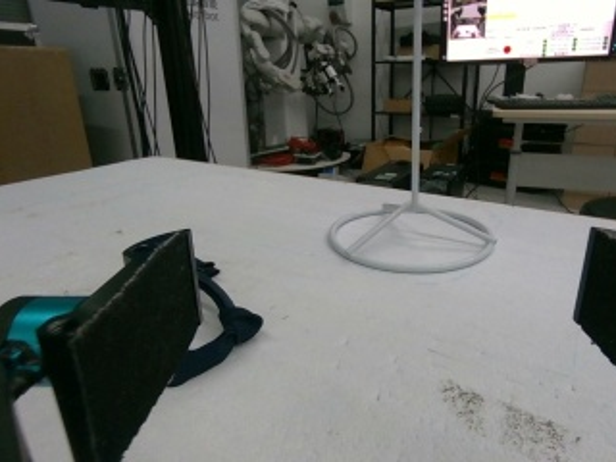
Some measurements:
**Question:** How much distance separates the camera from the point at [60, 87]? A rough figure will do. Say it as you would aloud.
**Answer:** one hundred eighty-seven centimetres

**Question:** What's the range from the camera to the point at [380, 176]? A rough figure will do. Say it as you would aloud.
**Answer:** one hundred seventy-nine centimetres

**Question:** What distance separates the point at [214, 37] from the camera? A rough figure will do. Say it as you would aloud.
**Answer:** two hundred fifty-nine centimetres

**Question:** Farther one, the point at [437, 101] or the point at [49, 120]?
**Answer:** the point at [437, 101]

